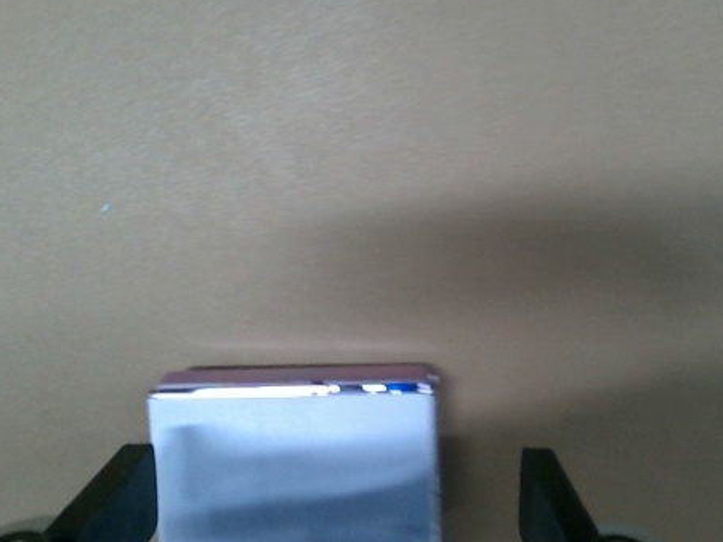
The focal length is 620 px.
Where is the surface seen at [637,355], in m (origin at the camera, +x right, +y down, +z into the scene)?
(0.073, 0.022, 0.161)

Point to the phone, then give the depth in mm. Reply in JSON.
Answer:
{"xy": [297, 501], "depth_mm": 160}

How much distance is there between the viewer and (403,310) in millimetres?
168

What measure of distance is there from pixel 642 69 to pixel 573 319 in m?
0.066

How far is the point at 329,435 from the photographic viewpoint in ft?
0.518

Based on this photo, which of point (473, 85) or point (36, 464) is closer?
point (473, 85)

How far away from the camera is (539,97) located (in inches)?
6.10

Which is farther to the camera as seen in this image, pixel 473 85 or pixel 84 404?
pixel 84 404

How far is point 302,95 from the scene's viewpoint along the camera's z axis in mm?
162

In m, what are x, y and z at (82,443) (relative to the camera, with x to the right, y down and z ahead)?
(-0.081, 0.050, 0.184)

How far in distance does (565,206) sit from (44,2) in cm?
15.0

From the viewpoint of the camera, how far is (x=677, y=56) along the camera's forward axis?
14.9cm

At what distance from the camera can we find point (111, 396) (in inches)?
7.13

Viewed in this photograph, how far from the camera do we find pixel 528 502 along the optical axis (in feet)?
0.465

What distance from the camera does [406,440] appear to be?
156mm

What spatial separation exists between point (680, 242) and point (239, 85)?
122mm

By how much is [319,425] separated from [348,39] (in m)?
0.099
